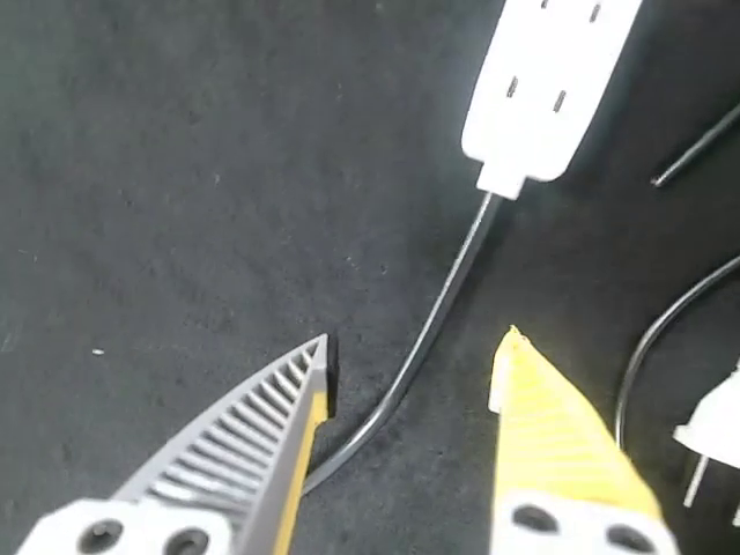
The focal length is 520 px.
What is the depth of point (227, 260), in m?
0.17
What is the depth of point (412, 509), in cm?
16.8
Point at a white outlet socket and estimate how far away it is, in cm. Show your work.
Position in the image: (550, 87)
Edges: (483, 66), (597, 108)
Apparent size = √((597 - 483)² + (108 - 66)²) = 121 px
Physical size ≈ 2.9 cm
Distance = focal length · physical size / apparent size = 520 · 2.9 / 121 = 12.5 cm
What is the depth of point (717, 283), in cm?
14.4
